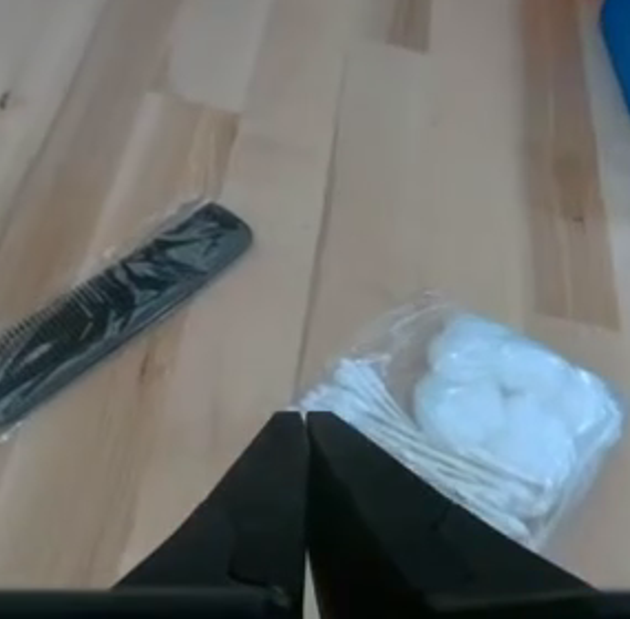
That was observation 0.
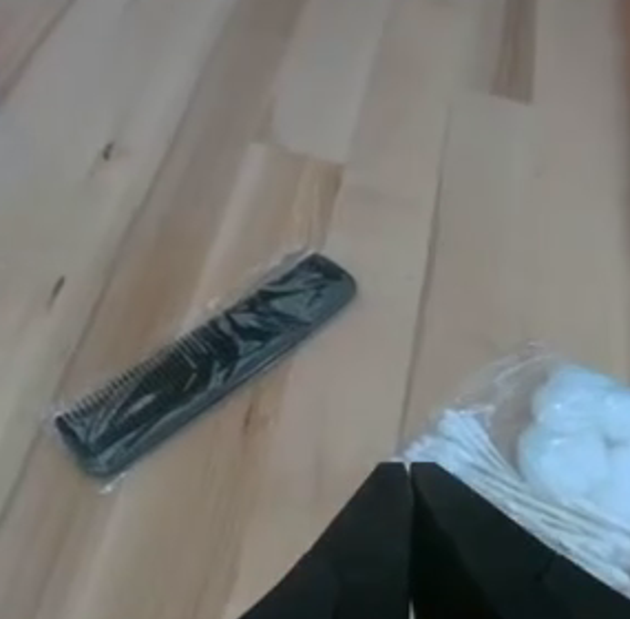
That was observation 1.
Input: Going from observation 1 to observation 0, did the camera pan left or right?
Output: Right
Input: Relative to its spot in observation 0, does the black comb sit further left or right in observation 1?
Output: Right
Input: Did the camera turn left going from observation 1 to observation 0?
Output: No
